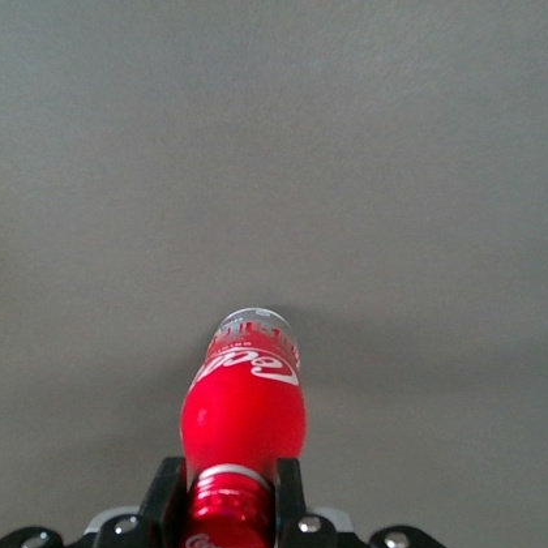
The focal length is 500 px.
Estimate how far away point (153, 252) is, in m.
0.311
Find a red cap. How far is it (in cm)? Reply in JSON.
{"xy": [230, 529], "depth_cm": 11.9}
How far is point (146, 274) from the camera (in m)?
0.314
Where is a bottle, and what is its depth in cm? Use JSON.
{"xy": [242, 423], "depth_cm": 15.6}
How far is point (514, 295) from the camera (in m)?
0.314
